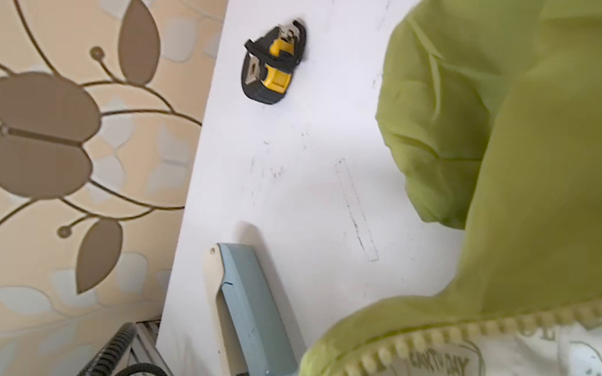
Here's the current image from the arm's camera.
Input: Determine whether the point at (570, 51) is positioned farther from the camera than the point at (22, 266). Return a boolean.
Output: False
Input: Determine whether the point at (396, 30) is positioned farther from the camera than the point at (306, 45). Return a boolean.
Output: False
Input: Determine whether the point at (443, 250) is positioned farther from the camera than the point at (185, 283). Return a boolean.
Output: False
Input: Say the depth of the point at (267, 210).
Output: 41.3 cm.
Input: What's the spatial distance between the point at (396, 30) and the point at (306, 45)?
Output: 14.9 cm.
